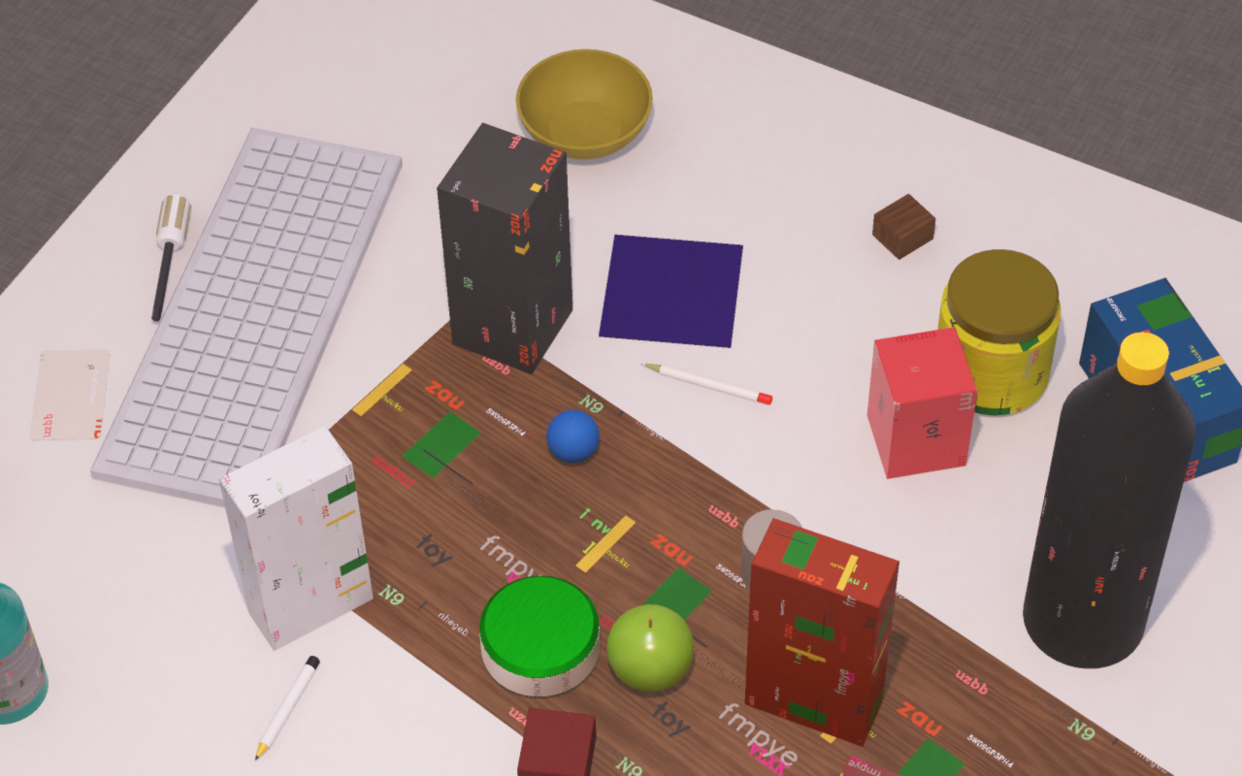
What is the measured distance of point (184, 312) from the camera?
6.968ft

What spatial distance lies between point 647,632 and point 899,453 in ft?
0.834

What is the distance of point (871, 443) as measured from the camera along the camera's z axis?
2.061 meters

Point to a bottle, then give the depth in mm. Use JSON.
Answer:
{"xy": [1108, 508], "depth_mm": 1783}

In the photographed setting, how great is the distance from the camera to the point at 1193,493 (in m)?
2.030

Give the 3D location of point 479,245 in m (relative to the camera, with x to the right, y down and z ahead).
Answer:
(-0.104, -0.104, 2.006)

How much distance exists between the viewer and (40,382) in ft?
6.905

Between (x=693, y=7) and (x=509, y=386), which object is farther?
(x=693, y=7)

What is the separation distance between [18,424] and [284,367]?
0.207 m

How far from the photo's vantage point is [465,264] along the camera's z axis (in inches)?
80.01

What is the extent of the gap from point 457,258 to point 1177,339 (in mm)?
537

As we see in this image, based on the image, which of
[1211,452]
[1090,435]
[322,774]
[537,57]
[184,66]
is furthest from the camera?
[184,66]

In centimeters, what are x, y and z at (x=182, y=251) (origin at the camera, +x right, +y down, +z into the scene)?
(-35.1, -10.9, 218.4)

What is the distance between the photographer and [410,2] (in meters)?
2.351

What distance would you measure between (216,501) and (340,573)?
0.146m

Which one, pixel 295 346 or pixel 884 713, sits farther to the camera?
pixel 295 346

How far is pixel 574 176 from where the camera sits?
2.228 metres

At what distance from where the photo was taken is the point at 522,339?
2.073m
